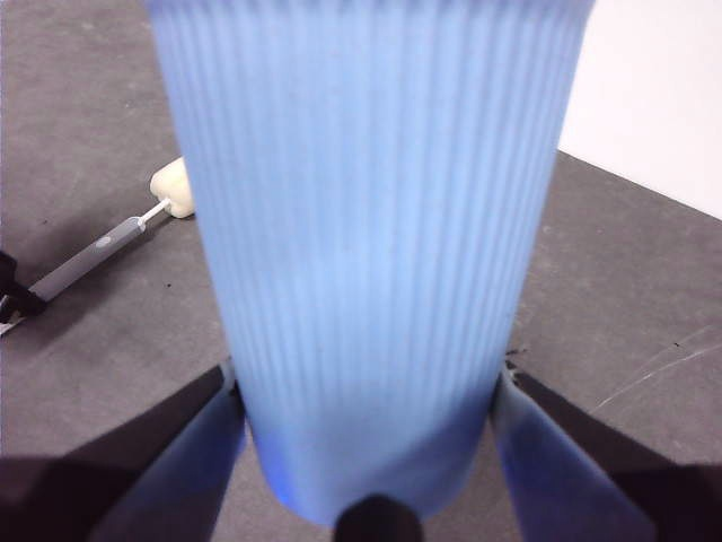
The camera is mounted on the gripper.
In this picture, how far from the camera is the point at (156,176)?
51.2 cm

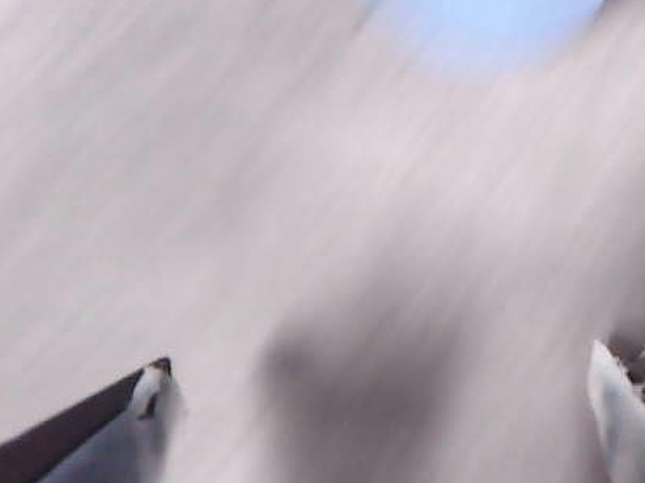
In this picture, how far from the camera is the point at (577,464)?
13.3 cm

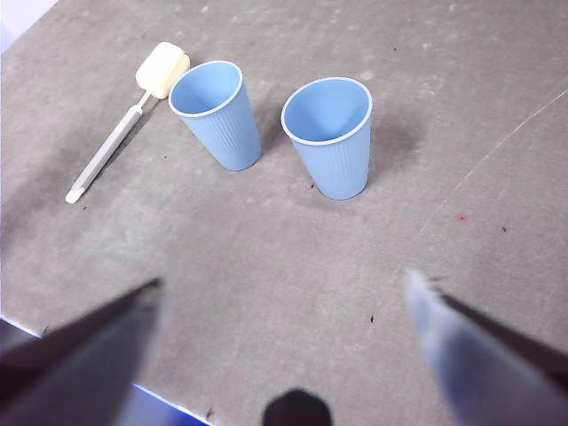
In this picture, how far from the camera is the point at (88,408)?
9.1 cm

